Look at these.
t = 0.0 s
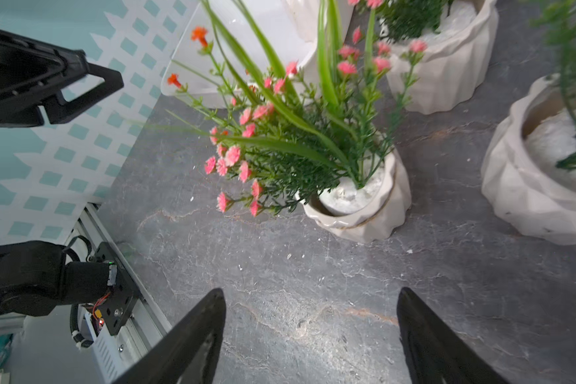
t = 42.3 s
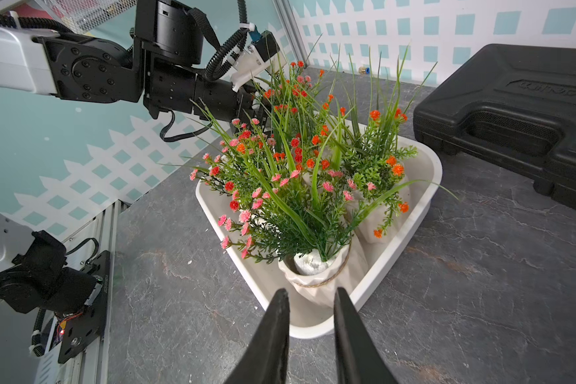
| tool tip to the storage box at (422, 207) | 17 centimeters |
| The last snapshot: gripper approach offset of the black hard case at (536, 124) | 19 centimeters |
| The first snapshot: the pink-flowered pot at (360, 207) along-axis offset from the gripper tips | 8 centimeters |
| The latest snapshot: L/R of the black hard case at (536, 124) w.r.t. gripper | right |
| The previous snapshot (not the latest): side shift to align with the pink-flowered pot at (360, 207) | right: 4 centimeters |
